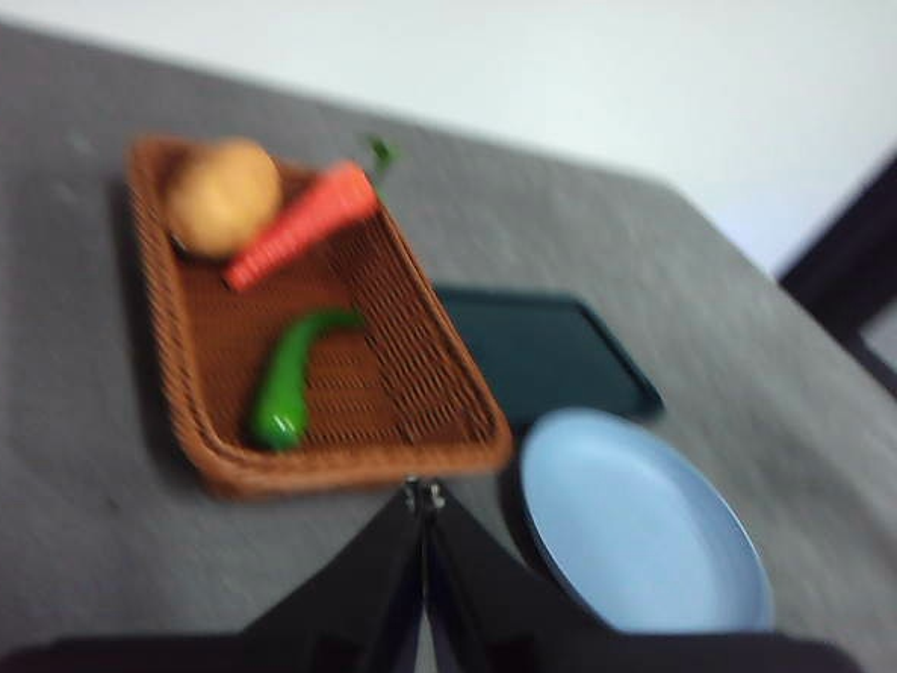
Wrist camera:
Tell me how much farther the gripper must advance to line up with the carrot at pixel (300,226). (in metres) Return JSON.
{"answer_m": 0.386}

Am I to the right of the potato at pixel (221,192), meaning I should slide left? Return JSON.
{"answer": true}

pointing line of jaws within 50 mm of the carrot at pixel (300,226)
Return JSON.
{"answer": false}

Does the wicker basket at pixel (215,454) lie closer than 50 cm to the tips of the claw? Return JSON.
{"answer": true}

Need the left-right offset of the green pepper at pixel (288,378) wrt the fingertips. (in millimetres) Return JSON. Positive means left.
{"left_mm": 79}

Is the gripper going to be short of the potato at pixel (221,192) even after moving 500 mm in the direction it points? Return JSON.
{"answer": false}

